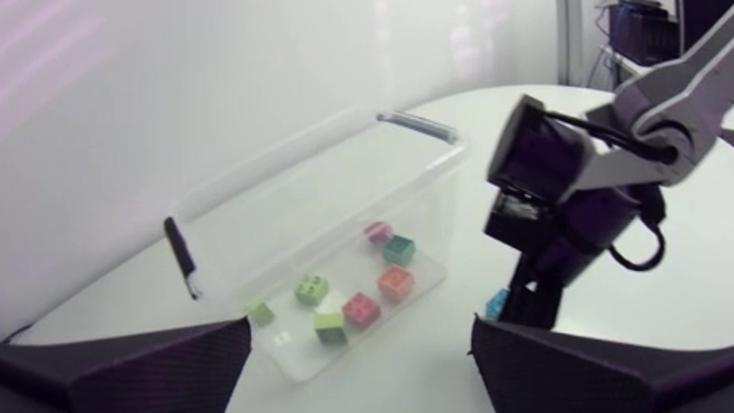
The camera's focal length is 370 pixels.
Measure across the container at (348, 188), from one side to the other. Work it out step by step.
Real size ≈ 23.5 cm
Edges: (287, 141), (388, 320)
Size in the image = √((388 − 287)² + (320 − 141)²) = 206 px
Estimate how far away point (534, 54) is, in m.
1.100
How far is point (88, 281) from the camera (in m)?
0.591
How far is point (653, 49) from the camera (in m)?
0.893
